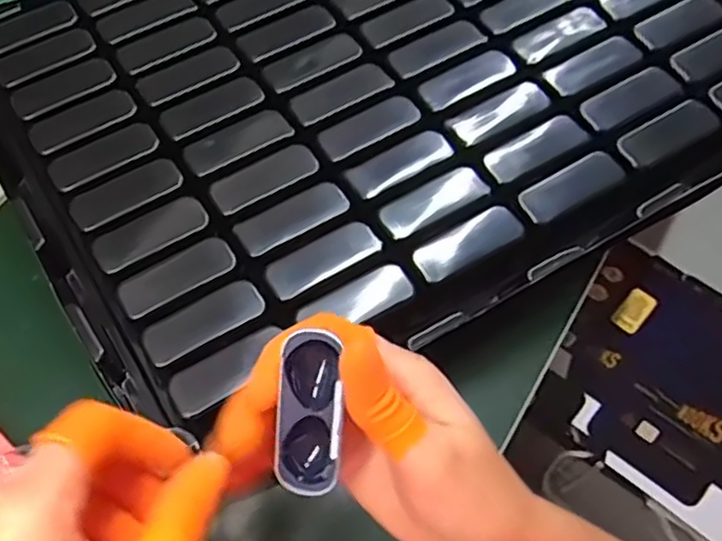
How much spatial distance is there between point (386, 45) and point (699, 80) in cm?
18.8

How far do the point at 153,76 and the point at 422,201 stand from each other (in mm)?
184

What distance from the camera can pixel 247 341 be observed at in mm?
330

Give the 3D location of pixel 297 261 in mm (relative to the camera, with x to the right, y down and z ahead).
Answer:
(-37, -4, 355)

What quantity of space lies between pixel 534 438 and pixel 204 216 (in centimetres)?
78.3

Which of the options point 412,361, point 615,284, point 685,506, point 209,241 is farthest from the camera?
point 615,284

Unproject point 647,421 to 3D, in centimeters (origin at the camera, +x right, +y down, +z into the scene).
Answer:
(38.6, 21.4, 98.3)

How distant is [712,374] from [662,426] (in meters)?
0.162

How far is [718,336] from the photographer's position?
1.103 metres

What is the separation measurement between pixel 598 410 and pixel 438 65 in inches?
27.63

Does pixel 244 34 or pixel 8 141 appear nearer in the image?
pixel 8 141

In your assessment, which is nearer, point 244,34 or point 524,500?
point 524,500

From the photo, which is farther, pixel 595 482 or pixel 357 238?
pixel 595 482

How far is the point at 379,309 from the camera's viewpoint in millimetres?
344

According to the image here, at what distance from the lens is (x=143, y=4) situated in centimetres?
44.0

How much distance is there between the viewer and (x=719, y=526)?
923 mm

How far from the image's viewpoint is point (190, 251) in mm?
348

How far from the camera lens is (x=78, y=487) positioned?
17.1 cm

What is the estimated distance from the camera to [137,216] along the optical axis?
1.174 ft

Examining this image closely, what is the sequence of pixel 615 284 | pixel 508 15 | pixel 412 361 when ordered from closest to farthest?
pixel 412 361, pixel 508 15, pixel 615 284

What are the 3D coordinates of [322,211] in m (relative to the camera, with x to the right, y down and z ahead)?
(-0.024, -0.032, 0.370)

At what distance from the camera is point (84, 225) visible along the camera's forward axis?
0.351 metres

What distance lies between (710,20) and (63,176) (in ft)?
1.347
